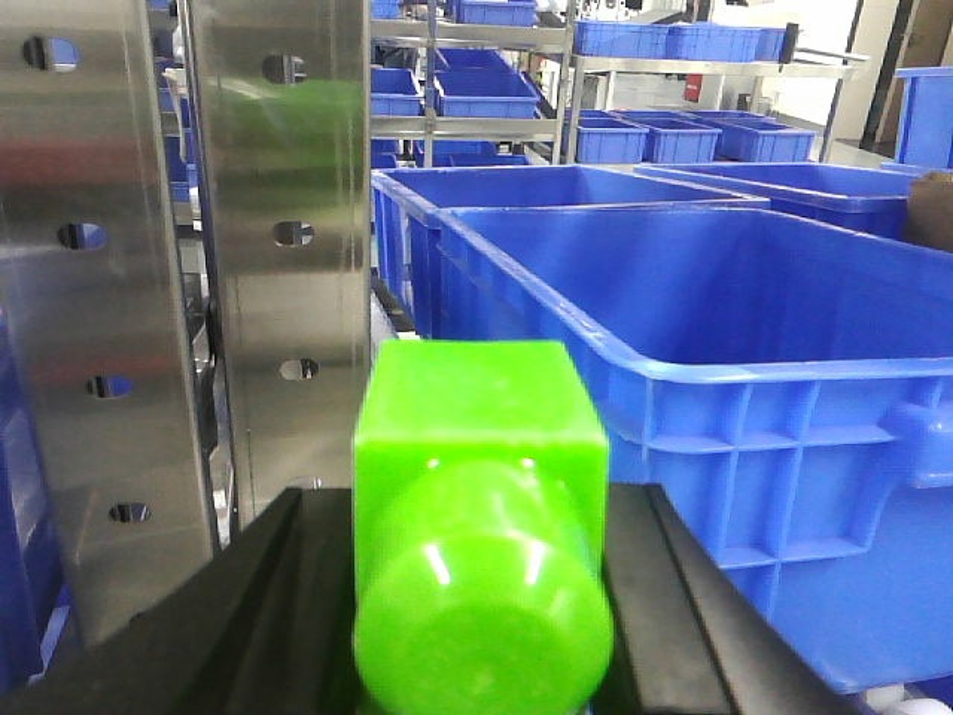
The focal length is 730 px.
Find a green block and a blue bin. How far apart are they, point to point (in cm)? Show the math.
Green block: at (480, 572), depth ≈ 7.6 cm
Blue bin: at (775, 374), depth ≈ 25.1 cm
Offset across the image ≈ 10.6 cm
Depth offset = 25.1 − 7.6 = 17.5 cm
Total distance = √(offset across the image² + depth offset²) = √(10.6² + 17.5²) = 20.5 cm
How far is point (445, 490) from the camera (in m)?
0.08
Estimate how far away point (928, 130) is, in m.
1.13
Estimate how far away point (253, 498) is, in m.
0.26
